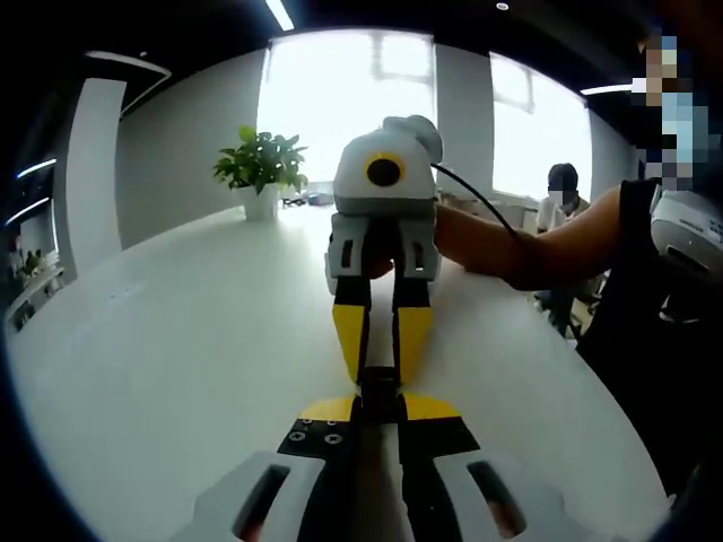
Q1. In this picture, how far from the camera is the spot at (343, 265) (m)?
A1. That's 0.171m.

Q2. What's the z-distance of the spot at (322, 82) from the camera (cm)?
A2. Its depth is about 167.1cm.

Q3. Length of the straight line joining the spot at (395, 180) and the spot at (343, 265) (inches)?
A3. ~2.9in

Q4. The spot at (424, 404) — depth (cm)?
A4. I'd estimate 9.1cm.

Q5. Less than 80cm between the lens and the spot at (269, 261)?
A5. yes

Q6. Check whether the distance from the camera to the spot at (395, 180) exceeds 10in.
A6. no

